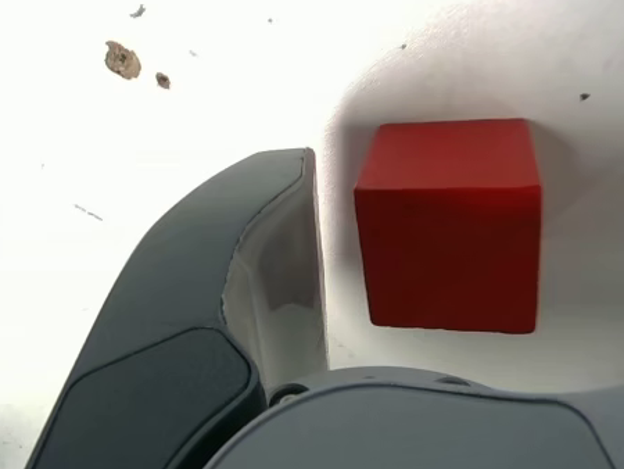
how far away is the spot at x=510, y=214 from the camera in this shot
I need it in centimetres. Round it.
11
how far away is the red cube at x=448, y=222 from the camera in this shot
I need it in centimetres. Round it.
12
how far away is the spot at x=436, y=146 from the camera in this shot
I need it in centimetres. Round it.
13
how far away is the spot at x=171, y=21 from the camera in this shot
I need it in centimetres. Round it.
15
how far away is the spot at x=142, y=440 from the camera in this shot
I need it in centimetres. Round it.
7
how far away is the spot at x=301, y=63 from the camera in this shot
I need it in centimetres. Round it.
15
